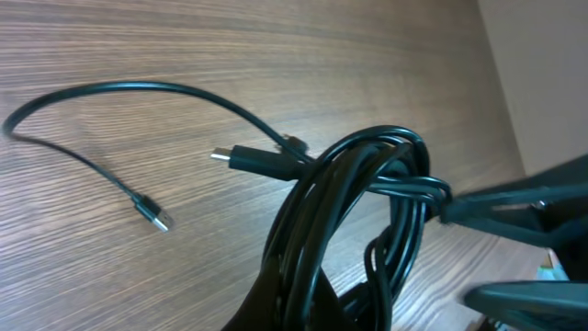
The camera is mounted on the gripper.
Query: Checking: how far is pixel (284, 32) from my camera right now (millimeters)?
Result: It's 342 mm away.
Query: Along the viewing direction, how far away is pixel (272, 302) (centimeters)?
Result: 6.5 cm, roughly.
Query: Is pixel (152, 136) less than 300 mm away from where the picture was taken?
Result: Yep.
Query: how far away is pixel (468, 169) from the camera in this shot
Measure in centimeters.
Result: The camera is 57.2 cm from pixel (468, 169).
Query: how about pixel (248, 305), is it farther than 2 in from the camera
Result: Yep.
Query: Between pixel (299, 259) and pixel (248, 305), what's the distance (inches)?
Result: Approximately 0.8 in.
